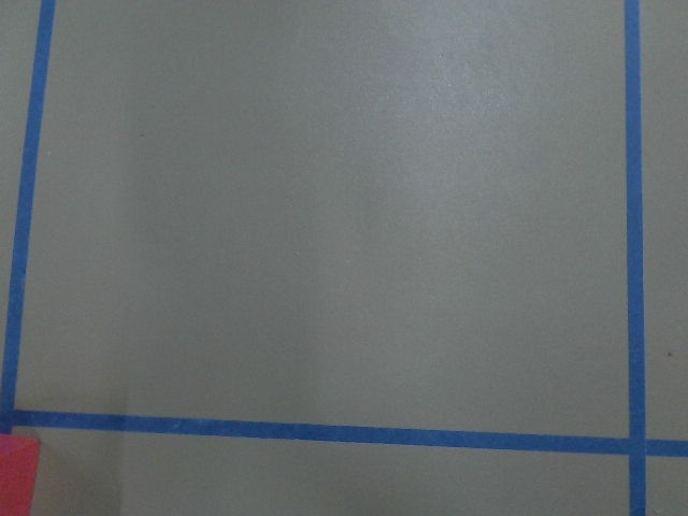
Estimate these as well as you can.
(1) How far into the scene is the spot at pixel (475, 115), counting from the camera? Reply in plain English.
Solution: Depth: 0.330m.
(2) Tell me the distance from the viewpoint to the spot at pixel (135, 103). Reply in plain English.
Solution: The depth is 0.334m.
(3) What is the distance between the spot at pixel (627, 132) and the spot at pixel (204, 492), measured point to point? Reply in plain English.
Solution: Looks like 0.357m.
(4) What depth does the camera see the spot at pixel (490, 381) at? Reply in plain English.
Solution: 0.312m.
(5) How long would a straight line from the spot at pixel (475, 115) to the spot at pixel (166, 391) be? Reply in plain English.
Solution: I'd say 0.269m.
(6) What distance is the spot at pixel (664, 354) from the camera at? Reply in plain English.
Solution: Approximately 0.312m.
(7) How distant is the spot at pixel (490, 381) from the spot at pixel (135, 103)? Reply in plain English.
Solution: Just about 0.296m.
(8) Work out how far the spot at pixel (627, 132) is from the camera's viewpoint. Reply in plain English.
Solution: Around 0.326m.
